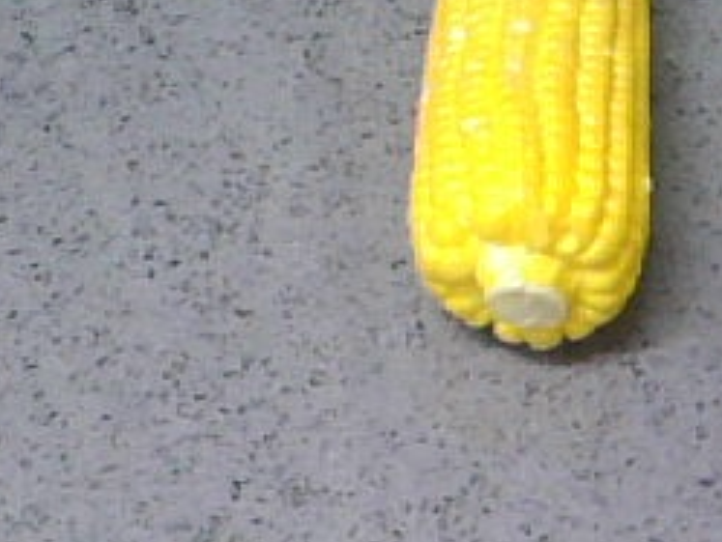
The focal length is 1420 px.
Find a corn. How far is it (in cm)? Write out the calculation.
Position in the image: (534, 192)
Edges: (424, 85), (648, 85)
Apparent size = 648 − 424 = 224 px
Physical size ≈ 4.9 cm
Distance from the camera = focal length × physical size ÷ apparent size = 1420 × 4.9 ÷ 224 = 31.1 cm
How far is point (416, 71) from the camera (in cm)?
36.2
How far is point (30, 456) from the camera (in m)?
0.300
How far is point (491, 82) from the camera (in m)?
0.296
